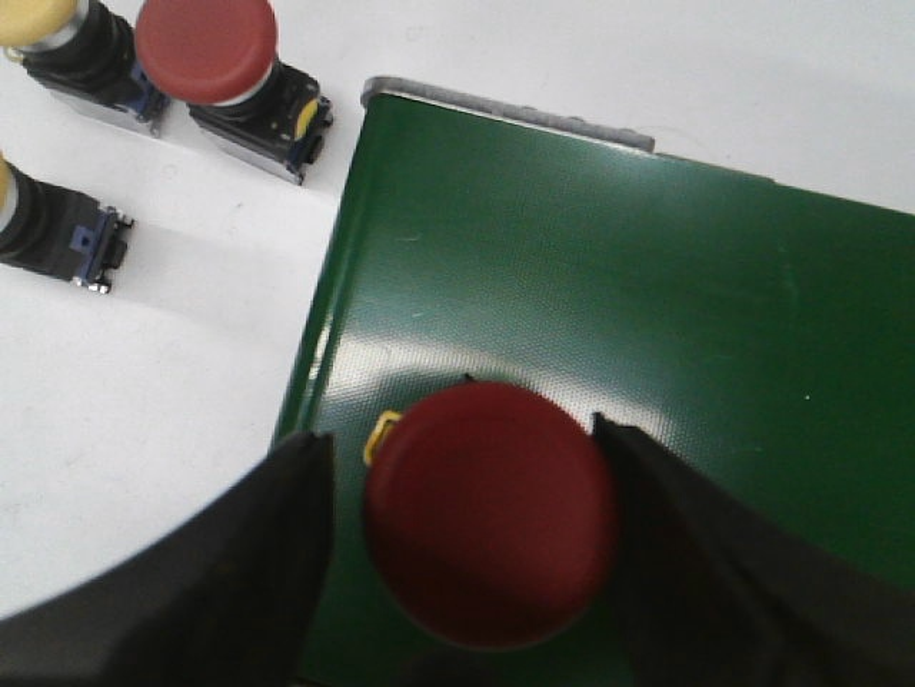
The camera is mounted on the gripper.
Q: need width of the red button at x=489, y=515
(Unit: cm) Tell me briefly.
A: Roughly 3.9 cm.
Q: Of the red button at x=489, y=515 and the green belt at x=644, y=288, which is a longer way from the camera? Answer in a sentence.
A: The green belt is deeper.
